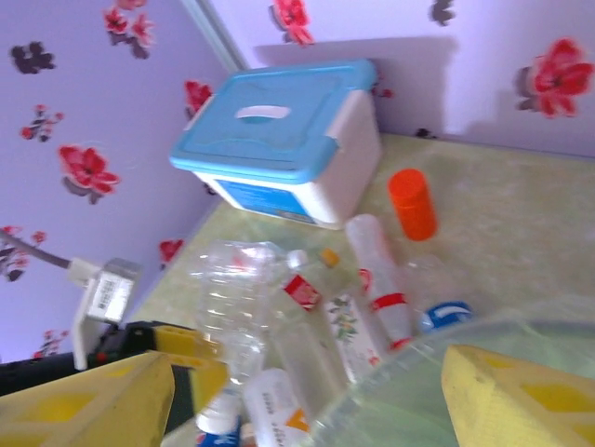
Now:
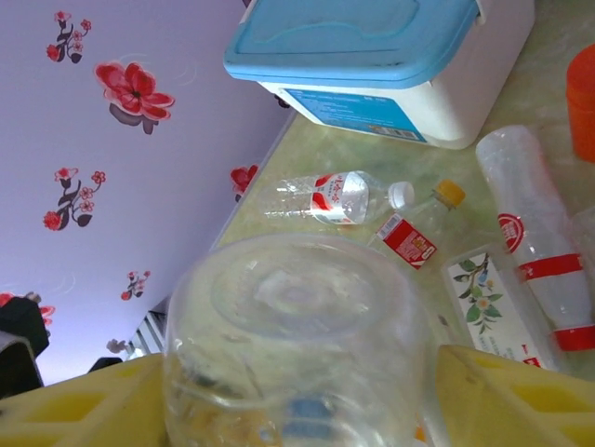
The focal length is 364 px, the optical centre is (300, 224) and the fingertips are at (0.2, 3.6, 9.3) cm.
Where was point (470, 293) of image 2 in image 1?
[339, 320]
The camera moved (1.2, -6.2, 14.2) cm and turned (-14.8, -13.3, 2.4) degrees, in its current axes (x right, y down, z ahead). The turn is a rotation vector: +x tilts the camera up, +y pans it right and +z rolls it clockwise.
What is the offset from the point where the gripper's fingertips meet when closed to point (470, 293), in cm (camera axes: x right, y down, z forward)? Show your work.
Match in image 1: (339, 320)
Lens distortion: small
With the camera's turn undone = (339, 320) rotated by (14.8, 13.3, -2.4) degrees = (428, 222)
Shift in y = 222 - 293 = -71 px
Pixels from centre = 222 - 224 = -2 px
Depth = (focal length × move down - pixels from centre × move ahead) / shift = (364 × (-6.2) - (-2) × 14.2) / (-71) = (-2256.8 - (-28.4)) / (-71) = -2228.4 / (-71) = 31.4 cm
Right of the camera ≈ 14.9 cm
Down from the camera ≈ 6.1 cm
Offset = (right, down, depth) - fingertips = (14.9, 6.1, 31.4) - (0.2, 3.6, 9.3) = (14.7, 2.5, 22.1) cm
Between the fingers? no
